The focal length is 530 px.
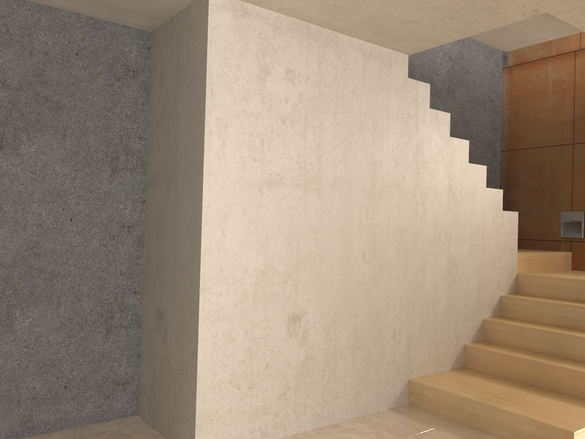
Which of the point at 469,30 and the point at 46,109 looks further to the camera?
the point at 469,30

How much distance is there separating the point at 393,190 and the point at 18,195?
7.78ft

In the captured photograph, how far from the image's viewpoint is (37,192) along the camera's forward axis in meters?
3.04

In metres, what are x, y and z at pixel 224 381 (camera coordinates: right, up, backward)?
(-0.37, -0.89, -2.89)

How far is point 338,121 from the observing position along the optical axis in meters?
3.38

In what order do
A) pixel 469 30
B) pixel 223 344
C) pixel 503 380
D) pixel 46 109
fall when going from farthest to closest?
pixel 503 380 → pixel 469 30 → pixel 46 109 → pixel 223 344

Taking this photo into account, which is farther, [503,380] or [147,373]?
[503,380]

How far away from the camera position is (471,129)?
5.59 m

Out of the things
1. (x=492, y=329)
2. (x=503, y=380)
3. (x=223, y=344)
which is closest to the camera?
(x=223, y=344)

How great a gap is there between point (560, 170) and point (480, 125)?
36.1 inches

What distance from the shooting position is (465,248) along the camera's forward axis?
13.8 ft

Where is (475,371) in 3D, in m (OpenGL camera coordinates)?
(1.41, -1.17, -4.08)

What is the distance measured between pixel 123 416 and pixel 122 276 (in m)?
0.90

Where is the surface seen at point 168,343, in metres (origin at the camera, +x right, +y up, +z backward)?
(-0.73, -0.73, -3.09)

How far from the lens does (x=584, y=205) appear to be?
5.19 m

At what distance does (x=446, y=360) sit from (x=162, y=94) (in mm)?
2834

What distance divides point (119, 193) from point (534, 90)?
4492 millimetres

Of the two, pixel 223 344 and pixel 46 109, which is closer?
pixel 223 344

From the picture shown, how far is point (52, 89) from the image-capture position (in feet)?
10.1

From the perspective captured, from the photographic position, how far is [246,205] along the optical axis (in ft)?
9.73

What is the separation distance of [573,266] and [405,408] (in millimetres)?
2667

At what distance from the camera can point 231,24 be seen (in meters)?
2.90

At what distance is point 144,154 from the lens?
3431 millimetres
